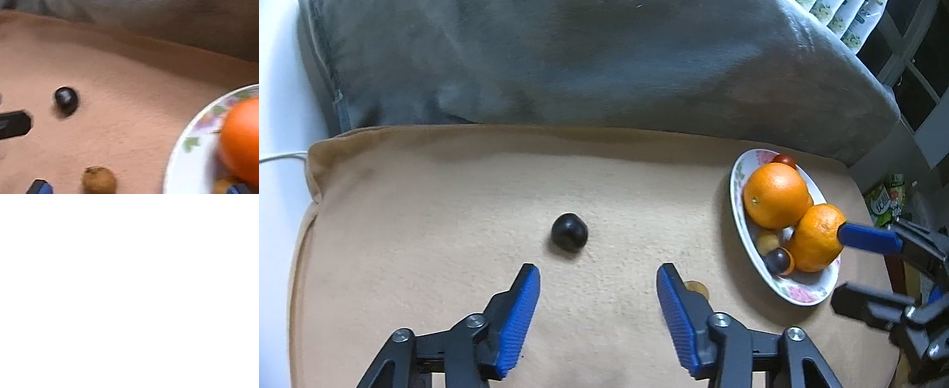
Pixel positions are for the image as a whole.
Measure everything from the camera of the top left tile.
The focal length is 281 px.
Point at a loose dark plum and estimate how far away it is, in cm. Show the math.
Position in the image: (65, 100)
Edge pixels: (61, 86), (71, 115)
Size in the image = √((71 − 61)² + (115 − 86)²) = 31 px
Real size ≈ 3.1 cm
Distance = focal length × real size ÷ size in the image = 281 × 3.1 ÷ 31 = 28.1 cm
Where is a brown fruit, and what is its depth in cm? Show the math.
Position in the image: (98, 184)
Edge pixels: (81, 185), (118, 185)
Size in the image = 118 − 81 = 37 px
Real size ≈ 3.0 cm
Distance = focal length × real size ÷ size in the image = 281 × 3.0 ÷ 37 = 22.8 cm
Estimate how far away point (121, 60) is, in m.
0.310
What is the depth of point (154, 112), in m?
0.266
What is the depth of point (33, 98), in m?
0.314
